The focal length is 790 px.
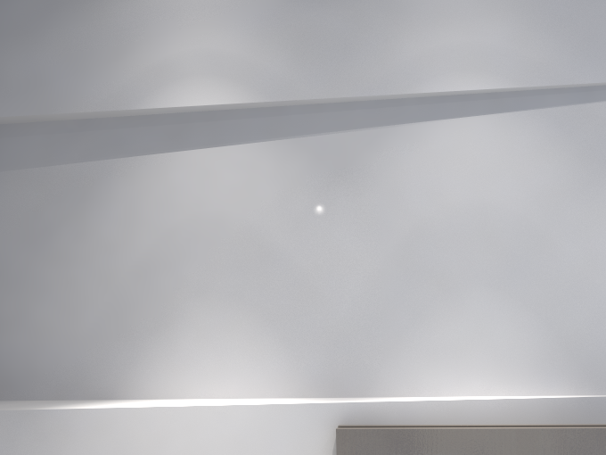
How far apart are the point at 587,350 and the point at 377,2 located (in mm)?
1465

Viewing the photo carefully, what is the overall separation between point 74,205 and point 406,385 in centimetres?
146

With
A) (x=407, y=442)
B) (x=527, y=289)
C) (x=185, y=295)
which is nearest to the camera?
(x=407, y=442)

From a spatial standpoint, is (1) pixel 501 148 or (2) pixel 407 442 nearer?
(2) pixel 407 442

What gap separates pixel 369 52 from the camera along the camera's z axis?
2922mm

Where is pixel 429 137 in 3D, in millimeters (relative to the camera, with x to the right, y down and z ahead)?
(465, -330, 2925)

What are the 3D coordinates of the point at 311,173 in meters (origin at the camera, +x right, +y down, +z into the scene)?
(0.03, -0.20, 2.98)

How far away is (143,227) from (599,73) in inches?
69.7

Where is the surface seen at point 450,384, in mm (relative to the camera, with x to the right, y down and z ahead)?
(532, 567, 2834)

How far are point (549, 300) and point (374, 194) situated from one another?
73 centimetres

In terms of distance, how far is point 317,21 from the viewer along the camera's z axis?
2958 mm

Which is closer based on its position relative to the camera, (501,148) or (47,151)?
(501,148)

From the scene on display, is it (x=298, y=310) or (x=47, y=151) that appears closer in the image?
(x=298, y=310)

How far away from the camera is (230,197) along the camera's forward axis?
3.02 metres

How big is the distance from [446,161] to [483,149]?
0.46 feet

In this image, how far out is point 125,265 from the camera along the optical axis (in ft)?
10.0

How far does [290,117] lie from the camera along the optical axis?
3.01 m

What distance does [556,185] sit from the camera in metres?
2.84

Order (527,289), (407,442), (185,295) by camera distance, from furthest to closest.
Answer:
(185,295)
(527,289)
(407,442)

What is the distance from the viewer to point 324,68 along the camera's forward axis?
2937mm

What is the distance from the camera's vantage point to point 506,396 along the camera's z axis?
2.79m

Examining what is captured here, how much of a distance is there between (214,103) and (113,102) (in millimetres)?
392

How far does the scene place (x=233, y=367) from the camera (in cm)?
296
